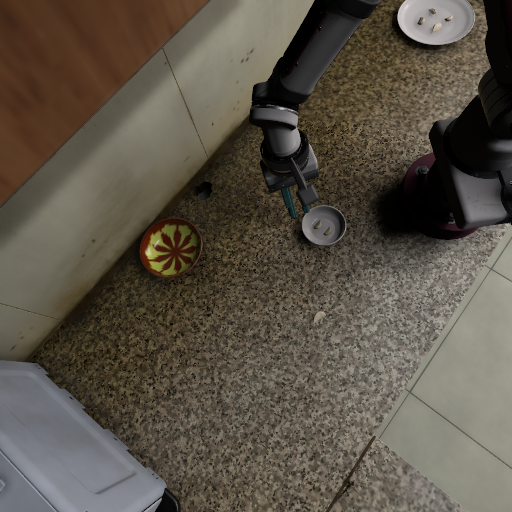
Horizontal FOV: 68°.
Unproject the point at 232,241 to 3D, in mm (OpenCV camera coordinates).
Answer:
(-48, -30, 777)

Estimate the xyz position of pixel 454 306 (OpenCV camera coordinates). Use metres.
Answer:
(0.358, 0.091, 0.686)

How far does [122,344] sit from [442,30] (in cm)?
98.7

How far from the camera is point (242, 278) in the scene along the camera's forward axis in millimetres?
749

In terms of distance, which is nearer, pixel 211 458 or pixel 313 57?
pixel 313 57

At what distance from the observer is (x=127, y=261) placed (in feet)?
2.590

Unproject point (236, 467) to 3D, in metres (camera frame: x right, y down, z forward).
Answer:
(-0.033, 0.357, 0.643)

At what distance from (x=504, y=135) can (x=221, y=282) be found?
1.681 ft

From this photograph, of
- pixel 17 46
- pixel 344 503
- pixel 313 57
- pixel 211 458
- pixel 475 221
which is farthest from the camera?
pixel 211 458

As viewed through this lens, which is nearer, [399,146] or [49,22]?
[49,22]

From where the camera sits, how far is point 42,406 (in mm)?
613

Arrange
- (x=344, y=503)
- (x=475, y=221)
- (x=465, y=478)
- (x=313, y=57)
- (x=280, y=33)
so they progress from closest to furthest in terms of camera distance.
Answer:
1. (x=313, y=57)
2. (x=475, y=221)
3. (x=344, y=503)
4. (x=280, y=33)
5. (x=465, y=478)

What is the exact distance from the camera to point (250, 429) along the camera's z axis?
25.95 inches

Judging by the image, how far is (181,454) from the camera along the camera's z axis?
0.659m

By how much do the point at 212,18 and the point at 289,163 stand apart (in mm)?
291

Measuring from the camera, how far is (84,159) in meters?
0.569

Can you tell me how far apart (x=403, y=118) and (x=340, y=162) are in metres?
0.173

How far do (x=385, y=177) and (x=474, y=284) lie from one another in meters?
1.003

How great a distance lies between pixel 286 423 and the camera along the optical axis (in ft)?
2.152

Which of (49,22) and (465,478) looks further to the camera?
(465,478)

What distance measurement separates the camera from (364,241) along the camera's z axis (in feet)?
2.444

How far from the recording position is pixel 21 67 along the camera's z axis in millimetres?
117

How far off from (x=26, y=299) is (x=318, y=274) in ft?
1.697
